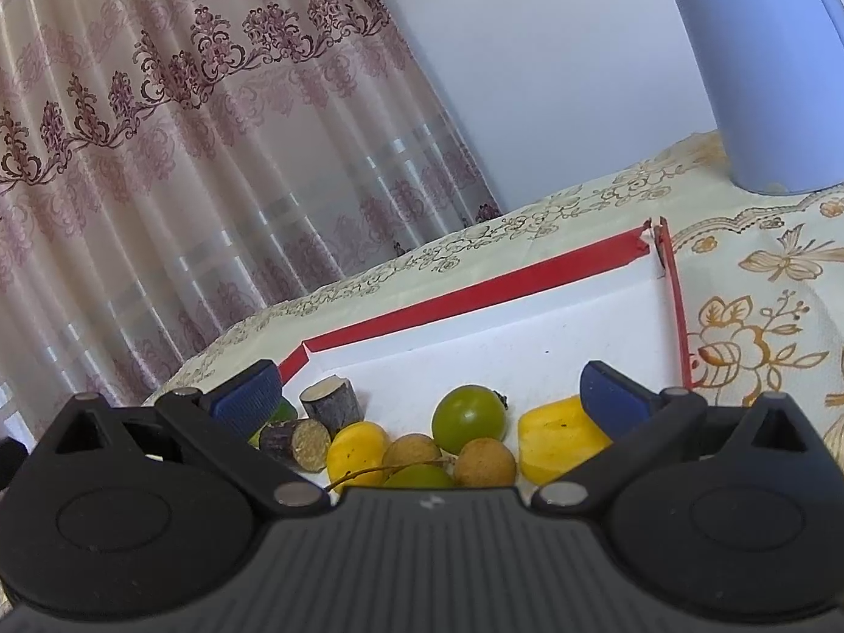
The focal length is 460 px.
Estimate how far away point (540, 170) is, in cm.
123.1
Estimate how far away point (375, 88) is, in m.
1.24
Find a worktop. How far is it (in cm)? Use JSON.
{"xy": [810, 293], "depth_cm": 16.3}
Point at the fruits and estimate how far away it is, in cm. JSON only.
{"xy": [469, 419], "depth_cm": 19.2}
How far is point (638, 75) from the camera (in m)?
0.89
